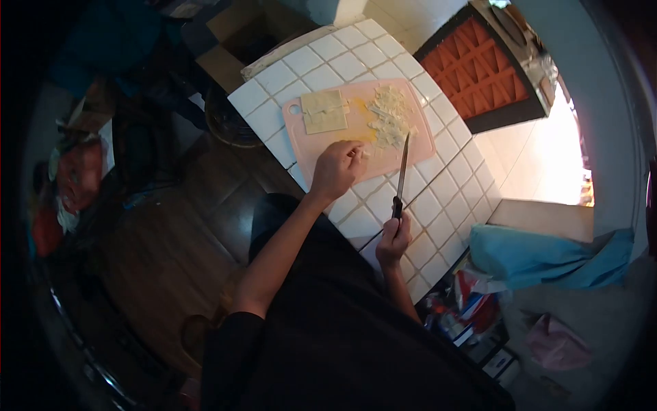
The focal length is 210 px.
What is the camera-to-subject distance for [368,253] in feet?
1.624

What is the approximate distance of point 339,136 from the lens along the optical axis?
460 mm

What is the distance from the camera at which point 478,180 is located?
22.08 inches

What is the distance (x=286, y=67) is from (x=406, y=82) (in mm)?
321

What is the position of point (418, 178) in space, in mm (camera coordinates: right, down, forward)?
(195, -72, 511)

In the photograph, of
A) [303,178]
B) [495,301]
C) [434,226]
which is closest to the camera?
[303,178]

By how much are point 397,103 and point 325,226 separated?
36.0cm

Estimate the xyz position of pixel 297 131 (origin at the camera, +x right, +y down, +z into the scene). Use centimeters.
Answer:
(-10.0, -16.7, 44.2)

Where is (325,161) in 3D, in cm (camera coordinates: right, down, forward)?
(-3.4, -9.0, 40.5)

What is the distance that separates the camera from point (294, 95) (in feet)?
1.438

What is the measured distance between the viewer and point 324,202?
0.397 meters

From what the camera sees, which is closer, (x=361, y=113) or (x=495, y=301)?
(x=361, y=113)

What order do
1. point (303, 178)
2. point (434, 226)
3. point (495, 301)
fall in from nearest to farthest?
point (303, 178) → point (434, 226) → point (495, 301)

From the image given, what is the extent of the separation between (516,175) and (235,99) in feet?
8.365

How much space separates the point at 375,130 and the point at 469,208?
0.370m

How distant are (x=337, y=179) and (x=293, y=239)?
0.136m

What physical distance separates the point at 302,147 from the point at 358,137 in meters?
0.131

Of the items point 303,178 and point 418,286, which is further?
point 418,286

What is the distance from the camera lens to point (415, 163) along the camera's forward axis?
19.92 inches

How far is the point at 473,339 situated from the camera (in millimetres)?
793

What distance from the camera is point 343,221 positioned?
19.19 inches

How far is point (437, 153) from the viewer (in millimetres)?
518
